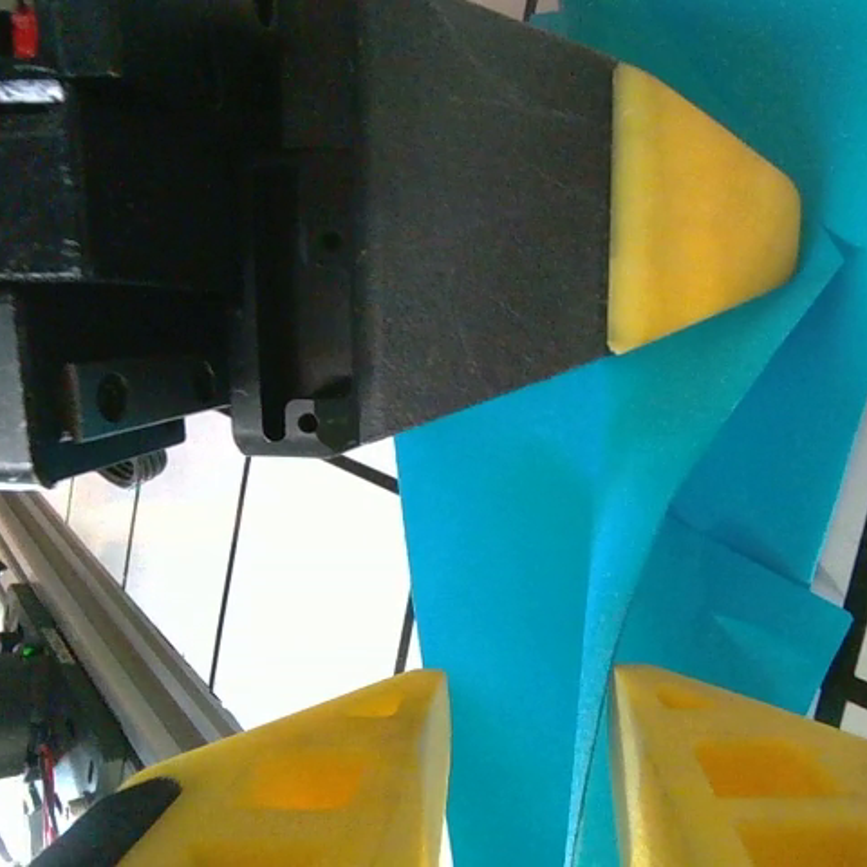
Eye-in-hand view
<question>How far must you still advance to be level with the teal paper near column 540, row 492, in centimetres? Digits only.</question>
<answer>6.2</answer>
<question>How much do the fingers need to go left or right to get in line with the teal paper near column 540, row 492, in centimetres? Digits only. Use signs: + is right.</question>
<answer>+0.4</answer>
